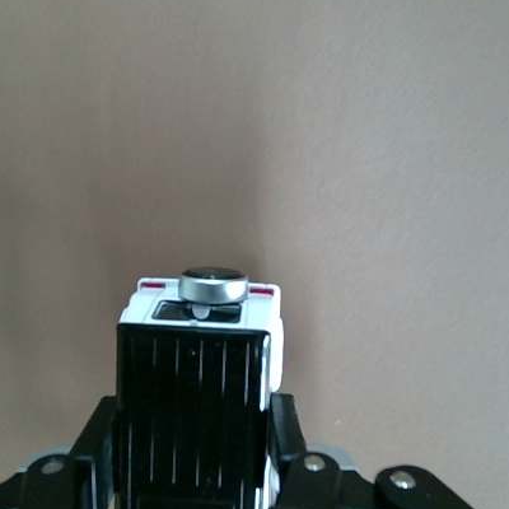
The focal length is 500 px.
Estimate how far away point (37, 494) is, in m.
0.104
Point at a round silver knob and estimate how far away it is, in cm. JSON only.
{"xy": [204, 285], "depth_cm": 14.3}
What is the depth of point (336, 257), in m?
0.199
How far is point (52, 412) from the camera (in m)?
0.214
